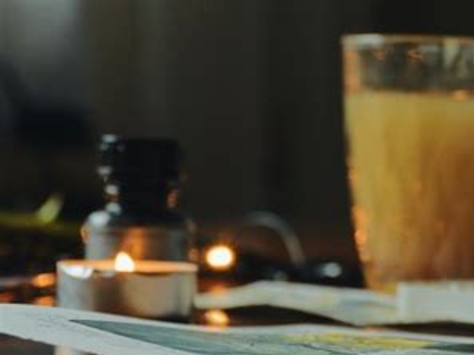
length of the lit candle at column 128, row 287	4 centimetres
the small jar width estimate	3 centimetres
measured distance the lit candle at column 128, row 287 to the glass of orange juice at column 450, row 154	16 centimetres
